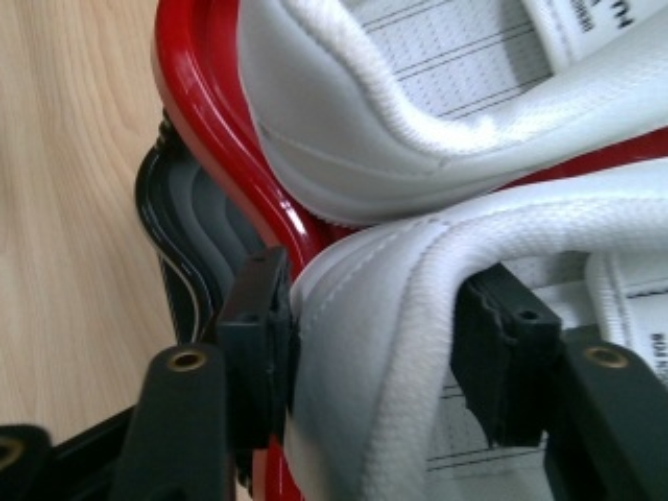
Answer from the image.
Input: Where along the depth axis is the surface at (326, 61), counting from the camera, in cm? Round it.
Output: Approximately 9 centimeters.
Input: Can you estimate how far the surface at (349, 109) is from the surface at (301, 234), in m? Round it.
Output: Approximately 0.08 meters.
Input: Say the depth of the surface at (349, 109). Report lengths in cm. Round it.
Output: Approximately 9 centimeters.
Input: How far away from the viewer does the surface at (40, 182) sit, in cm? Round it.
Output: Approximately 41 centimeters.
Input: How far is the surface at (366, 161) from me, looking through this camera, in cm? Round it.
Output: Approximately 10 centimeters.
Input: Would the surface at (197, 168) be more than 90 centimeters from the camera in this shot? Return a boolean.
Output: False
